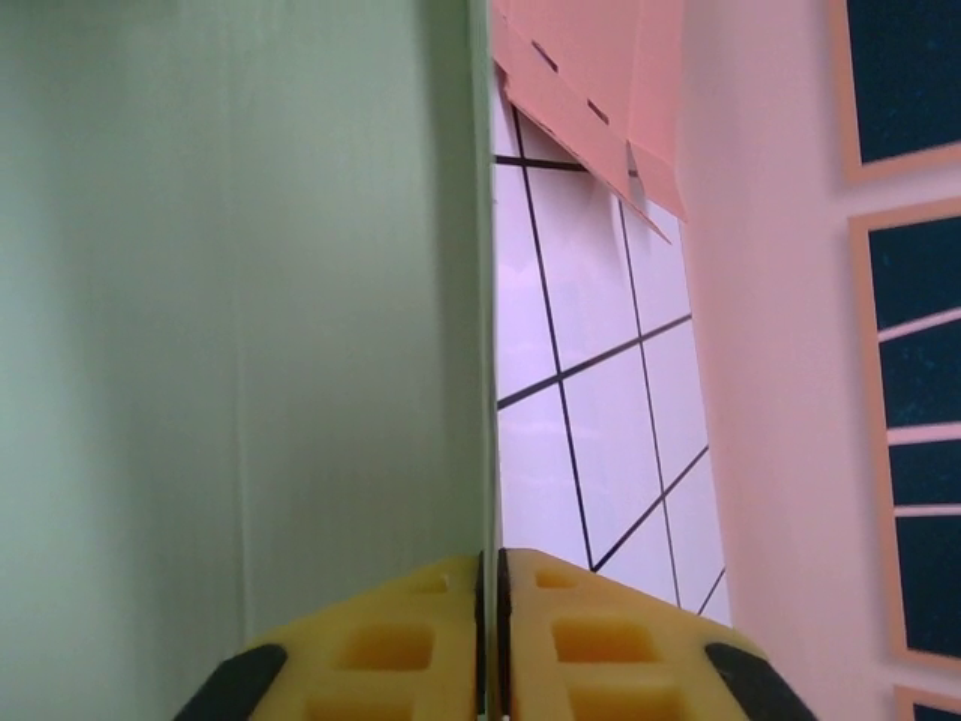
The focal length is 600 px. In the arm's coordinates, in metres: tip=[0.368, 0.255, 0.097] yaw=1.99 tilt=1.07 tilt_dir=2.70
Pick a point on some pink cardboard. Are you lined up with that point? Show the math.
Pink cardboard: at (592, 68)
Where the gripper would land if lowered straight down: (200, 542)
Gap right in the picture ≈ 0.187 m
Gap up in the picture ≈ 0.221 m
Picture right, in the arm's axes = (cos(yaw), sin(yaw)) = (cos(1.99), sin(1.99)) = (-0.407, 0.913)
Picture up, in the arm's axes = (-sin(yaw), cos(yaw)) = (-0.913, -0.407)
Move = gap right × picture right + gap up × picture up = 0.187 × (-0.407, 0.913) + 0.221 × (-0.913, -0.407) = (-0.278, 0.081) m
Goal = tip + move = (0.368, 0.255) + (-0.278, 0.081) = (0.090, 0.336) m
Distance to move = √((-0.278)² + 0.081²) = 0.290 m
Lined up (within 0.02 m)? 0.290 ≥ 0.02, so no
